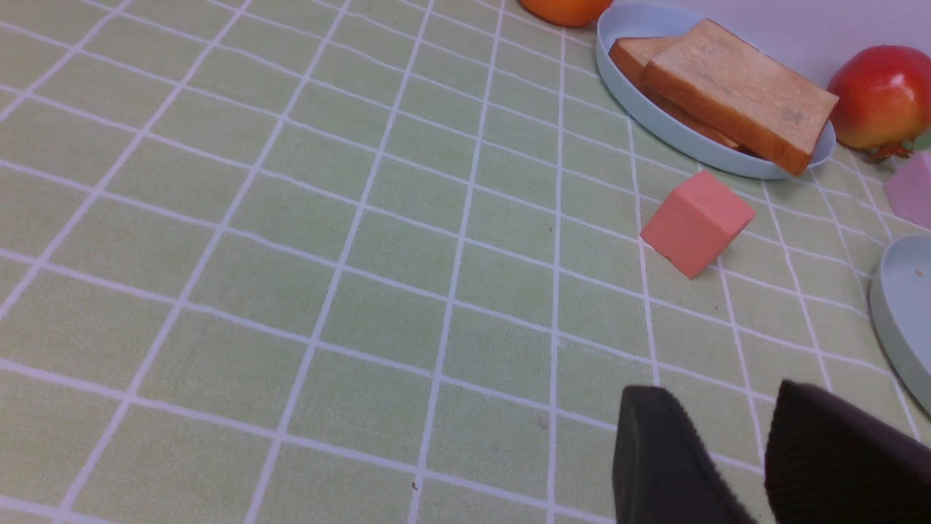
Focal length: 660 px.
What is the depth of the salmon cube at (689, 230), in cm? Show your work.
Real span ≈ 4.7 cm
Opposite edges: (666, 258), (727, 187)
Span in pixels = sqrt((727 - 666)^2 + (258 - 187)^2) = 94 px
Depth = focal length * real span / span in pixels = 660 * 4.7 / 94 = 33.0 cm
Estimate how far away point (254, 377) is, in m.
0.221
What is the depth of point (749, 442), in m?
0.276
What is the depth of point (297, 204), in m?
0.279
